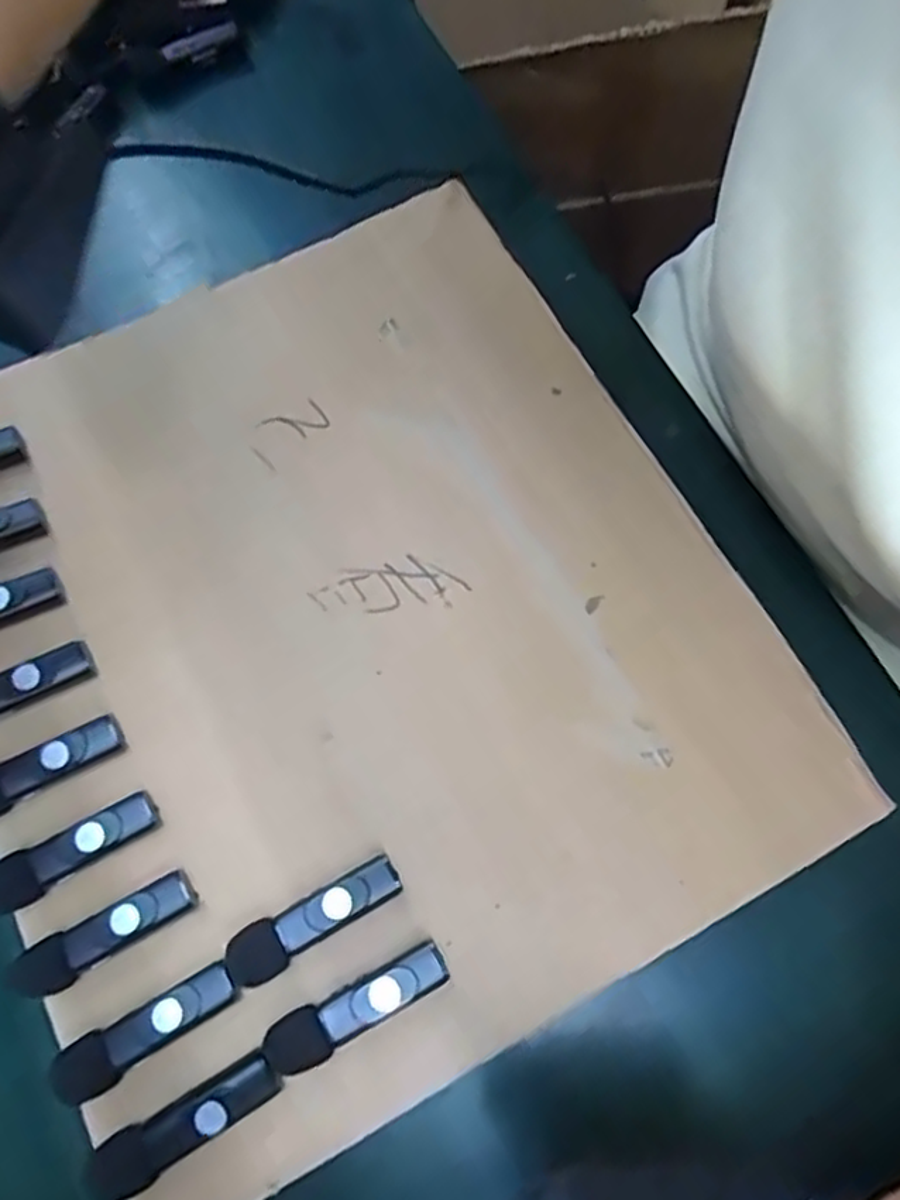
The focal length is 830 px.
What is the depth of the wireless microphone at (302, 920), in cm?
29.5
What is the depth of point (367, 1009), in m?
0.28
